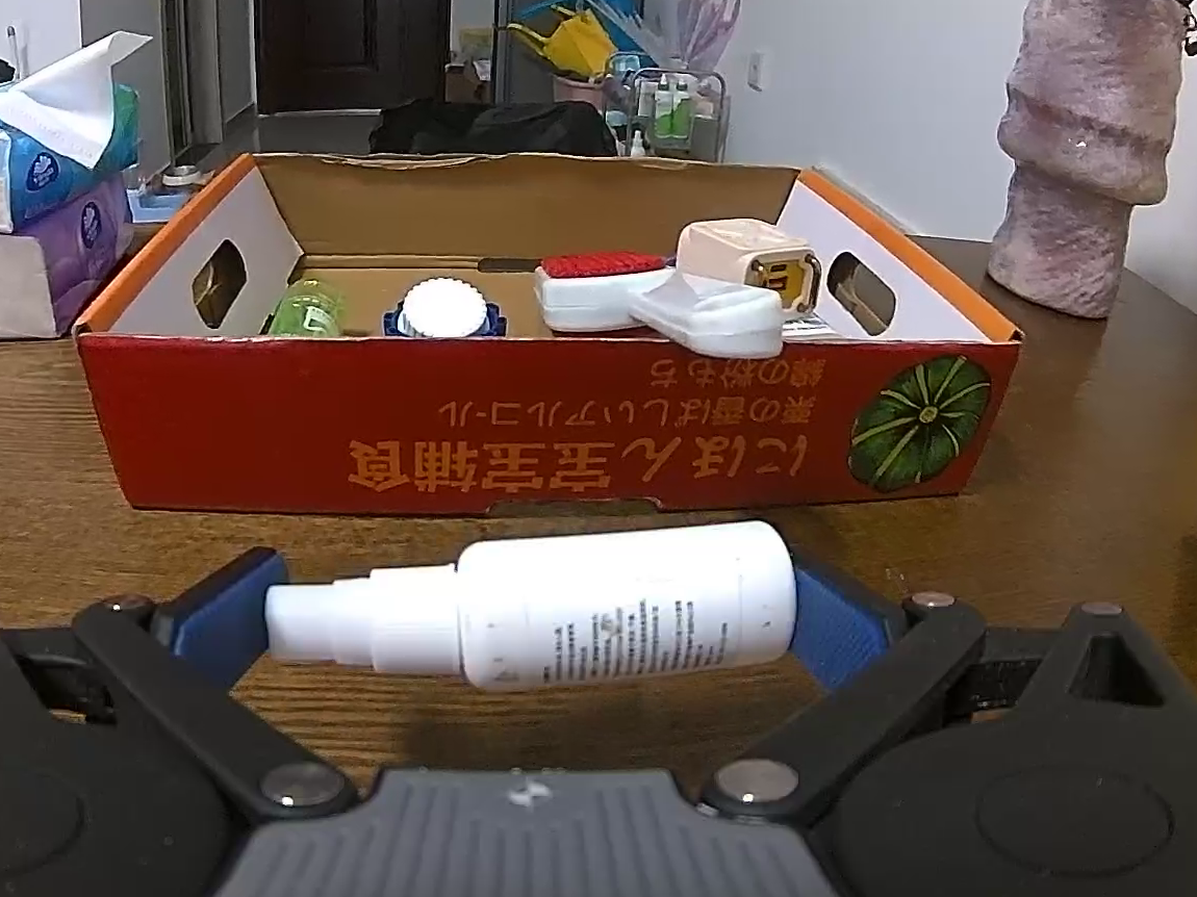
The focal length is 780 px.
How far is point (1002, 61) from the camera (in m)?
0.834
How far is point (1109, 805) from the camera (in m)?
0.045
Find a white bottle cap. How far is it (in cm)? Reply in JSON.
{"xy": [440, 308], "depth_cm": 33.4}
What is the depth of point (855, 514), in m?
0.266
